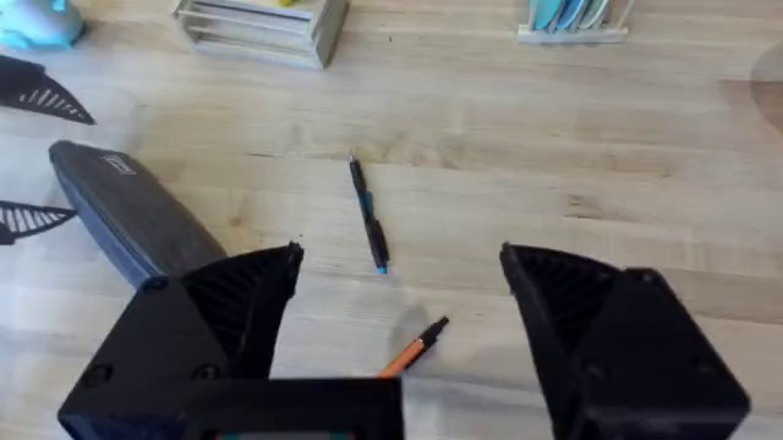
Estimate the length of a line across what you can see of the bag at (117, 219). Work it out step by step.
Physical size ≈ 8.7 cm
Endpoints: (95, 240), (158, 182)
Size in the image = √((158 − 95)² + (240 − 182)²) = 86 px
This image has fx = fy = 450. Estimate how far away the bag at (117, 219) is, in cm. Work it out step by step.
Depth = focal length × physical size ÷ size in the image = 450 × 8.7 ÷ 86 = 45.5 cm
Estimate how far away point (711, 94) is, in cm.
51.5
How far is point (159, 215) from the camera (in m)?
0.469
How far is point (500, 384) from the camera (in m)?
0.442
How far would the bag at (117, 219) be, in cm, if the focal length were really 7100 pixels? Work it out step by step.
Depth = focal length × physical size ÷ size in the image = 7100 × 8.7 ÷ 86 = 718.3 cm
